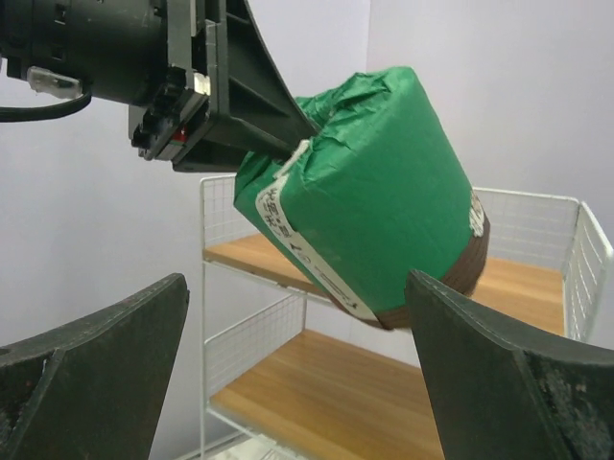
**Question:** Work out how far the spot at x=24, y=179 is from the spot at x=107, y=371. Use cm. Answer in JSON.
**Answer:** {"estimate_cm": 45.3}

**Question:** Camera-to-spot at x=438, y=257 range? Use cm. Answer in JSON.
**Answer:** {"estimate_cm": 19.1}

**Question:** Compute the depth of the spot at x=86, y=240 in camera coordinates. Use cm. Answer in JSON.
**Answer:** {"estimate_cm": 48.8}

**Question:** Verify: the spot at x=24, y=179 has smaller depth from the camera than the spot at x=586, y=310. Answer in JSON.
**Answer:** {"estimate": false}

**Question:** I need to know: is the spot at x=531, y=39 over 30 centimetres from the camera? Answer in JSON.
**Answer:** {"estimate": true}

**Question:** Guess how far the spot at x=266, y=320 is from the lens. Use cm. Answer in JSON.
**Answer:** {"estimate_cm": 47.0}

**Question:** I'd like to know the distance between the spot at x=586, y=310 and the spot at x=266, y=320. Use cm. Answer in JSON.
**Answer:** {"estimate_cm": 34.1}

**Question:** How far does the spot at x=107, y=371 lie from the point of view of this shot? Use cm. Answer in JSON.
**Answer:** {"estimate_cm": 9.0}

